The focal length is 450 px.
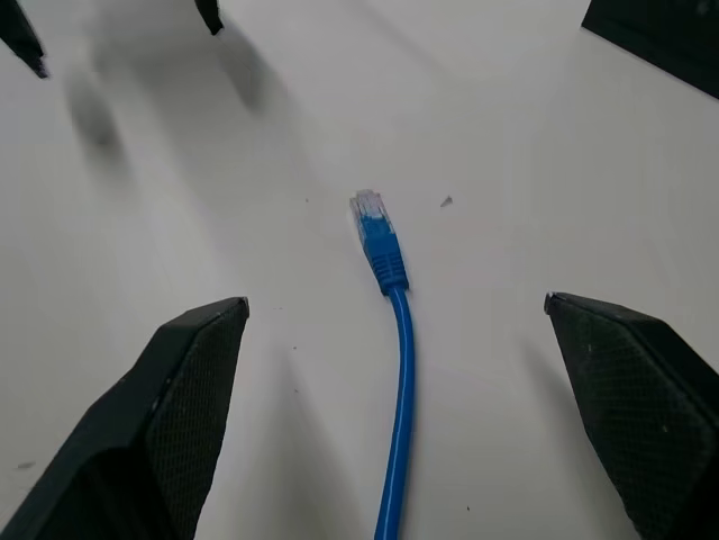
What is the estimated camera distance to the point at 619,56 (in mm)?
234

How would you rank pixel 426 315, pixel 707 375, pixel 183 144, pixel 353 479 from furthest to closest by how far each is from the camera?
pixel 183 144, pixel 426 315, pixel 353 479, pixel 707 375

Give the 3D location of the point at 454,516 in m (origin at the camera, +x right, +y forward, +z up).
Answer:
(0.025, 0.110, -0.062)

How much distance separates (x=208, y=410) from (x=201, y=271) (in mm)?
89

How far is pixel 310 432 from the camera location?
12.3 centimetres

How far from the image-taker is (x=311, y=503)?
112 millimetres

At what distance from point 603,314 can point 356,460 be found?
0.073 m

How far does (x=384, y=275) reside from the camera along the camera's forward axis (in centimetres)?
14.8

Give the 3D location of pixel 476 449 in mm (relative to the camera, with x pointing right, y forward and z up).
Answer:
(33, 119, -49)

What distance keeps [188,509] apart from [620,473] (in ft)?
0.232

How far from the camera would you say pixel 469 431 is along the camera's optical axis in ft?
0.402

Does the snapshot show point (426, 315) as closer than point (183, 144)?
Yes

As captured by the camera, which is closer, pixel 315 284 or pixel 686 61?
pixel 315 284

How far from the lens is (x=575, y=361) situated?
0.090m

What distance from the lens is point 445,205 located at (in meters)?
0.174

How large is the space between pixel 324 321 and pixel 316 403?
0.028 metres

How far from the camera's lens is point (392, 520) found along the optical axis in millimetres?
106

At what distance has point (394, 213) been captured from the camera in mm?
172

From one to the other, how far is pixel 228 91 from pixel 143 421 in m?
0.195

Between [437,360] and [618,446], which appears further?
[437,360]

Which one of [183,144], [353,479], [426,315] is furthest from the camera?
[183,144]

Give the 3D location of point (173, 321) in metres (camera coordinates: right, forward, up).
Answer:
(-0.034, 0.083, -0.010)
